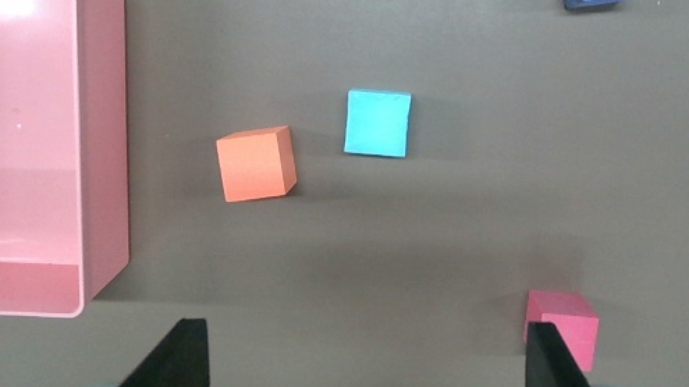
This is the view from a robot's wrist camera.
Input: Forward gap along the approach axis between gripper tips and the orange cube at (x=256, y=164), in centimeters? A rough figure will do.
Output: Approximately 35 cm.
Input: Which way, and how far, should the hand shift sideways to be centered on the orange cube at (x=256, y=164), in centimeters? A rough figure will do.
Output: Left 13 cm.
